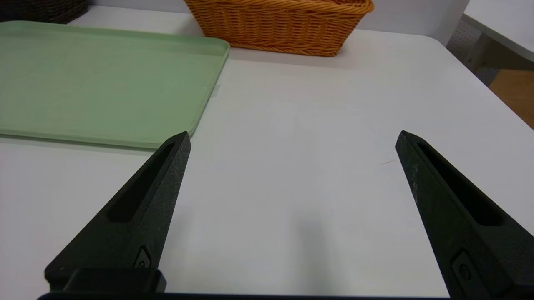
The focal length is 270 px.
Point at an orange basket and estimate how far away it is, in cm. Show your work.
Position in the image: (283, 28)
Endpoints: (201, 28), (354, 28)
Apparent size = 354 − 201 = 153 px
True size ≈ 23.9 cm
Depth = focal length × true size ÷ apparent size = 270 × 23.9 ÷ 153 = 42.2 cm
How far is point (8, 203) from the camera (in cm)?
20.8
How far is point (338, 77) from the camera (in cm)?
39.8
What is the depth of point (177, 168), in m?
0.107
